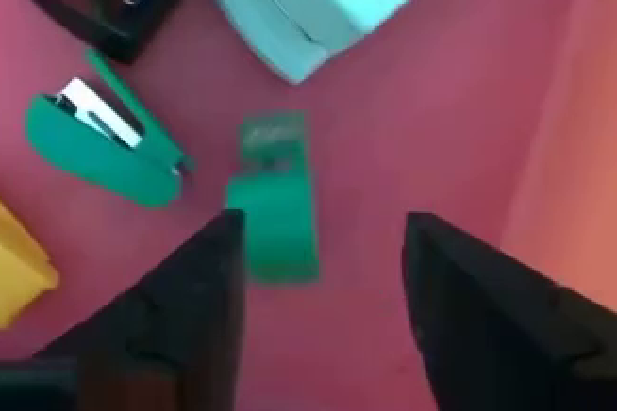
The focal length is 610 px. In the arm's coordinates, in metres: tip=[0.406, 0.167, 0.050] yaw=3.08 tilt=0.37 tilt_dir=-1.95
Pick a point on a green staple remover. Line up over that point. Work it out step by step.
Green staple remover: at (272, 200)
Spot straight below the gripper: (304, 218)
Gap right in the image: about -0.006 m
Gap up in the image: about 0.004 m
Image right, in the arm's axes = (cos(yaw), sin(yaw)) = (cos(3.08), sin(3.08)) = (-0.998, 0.062)
Image up, in the arm's axes = (-sin(yaw), cos(yaw)) = (-0.062, -0.998)
Move = gap right * image right + gap up * image up = -0.006 * (-0.998, 0.062) + 0.004 * (-0.062, -0.998) = (0.006, -0.004) m
Goal = tip + move = (0.406, 0.167) + (0.006, -0.004) = (0.412, 0.163) m
Length of the move = sqrt(0.006^2 + (-0.004)^2) = 0.007 m
Lined up to begin with (within 0.02 m)? 0.007 < 0.02, so yes
